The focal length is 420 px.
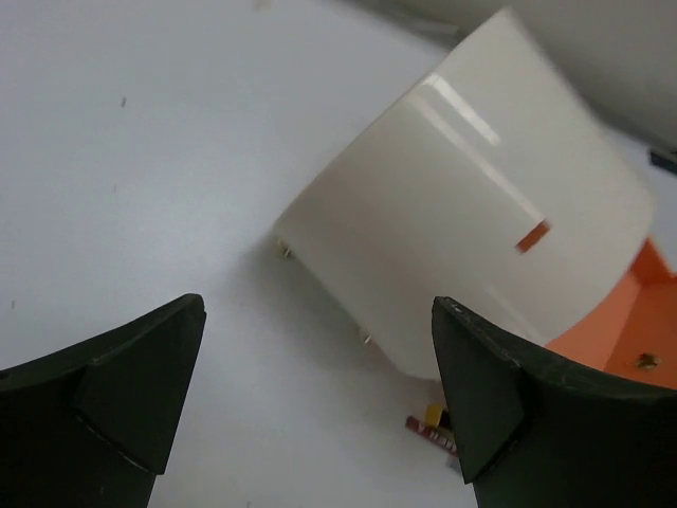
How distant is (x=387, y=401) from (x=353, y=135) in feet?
0.997

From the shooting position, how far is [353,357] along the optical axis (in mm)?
437

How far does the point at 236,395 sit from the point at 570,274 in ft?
0.963

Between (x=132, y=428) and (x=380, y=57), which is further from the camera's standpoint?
(x=380, y=57)

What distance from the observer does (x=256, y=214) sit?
1.395 feet

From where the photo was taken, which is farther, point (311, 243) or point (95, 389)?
point (311, 243)

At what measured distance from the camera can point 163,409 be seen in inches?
4.54

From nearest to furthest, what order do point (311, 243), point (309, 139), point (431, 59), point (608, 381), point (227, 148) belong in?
1. point (608, 381)
2. point (311, 243)
3. point (227, 148)
4. point (309, 139)
5. point (431, 59)

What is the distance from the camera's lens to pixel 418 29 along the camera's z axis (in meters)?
0.582

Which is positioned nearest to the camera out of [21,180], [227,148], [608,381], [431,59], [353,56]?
[608,381]

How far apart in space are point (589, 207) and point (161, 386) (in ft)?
0.814

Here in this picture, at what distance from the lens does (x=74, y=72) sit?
382mm

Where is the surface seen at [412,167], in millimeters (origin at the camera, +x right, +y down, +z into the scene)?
(45, -50, 230)

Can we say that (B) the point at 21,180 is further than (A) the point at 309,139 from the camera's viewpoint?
No

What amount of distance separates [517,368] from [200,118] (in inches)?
16.33

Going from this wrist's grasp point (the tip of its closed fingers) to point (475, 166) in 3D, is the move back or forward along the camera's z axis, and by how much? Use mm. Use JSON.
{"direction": "forward", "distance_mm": 80}

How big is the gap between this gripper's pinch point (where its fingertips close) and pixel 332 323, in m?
0.290

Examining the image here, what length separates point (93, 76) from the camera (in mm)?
388

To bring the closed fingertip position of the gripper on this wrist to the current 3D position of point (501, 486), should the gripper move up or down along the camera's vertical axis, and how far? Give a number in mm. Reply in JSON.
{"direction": "down", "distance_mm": 32}

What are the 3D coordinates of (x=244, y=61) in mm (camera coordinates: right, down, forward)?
(-94, -216, 455)

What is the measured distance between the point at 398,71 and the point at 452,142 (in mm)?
363

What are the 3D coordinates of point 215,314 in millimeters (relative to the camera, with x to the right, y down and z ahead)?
(-108, 53, 390)

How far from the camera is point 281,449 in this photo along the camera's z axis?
39.0 centimetres

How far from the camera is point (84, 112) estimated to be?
0.378 metres

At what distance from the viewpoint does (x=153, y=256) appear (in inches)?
14.92

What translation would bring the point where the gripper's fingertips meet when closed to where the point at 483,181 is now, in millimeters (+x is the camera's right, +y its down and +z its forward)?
(91, -59, 81)

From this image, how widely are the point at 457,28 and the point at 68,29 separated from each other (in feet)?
1.641
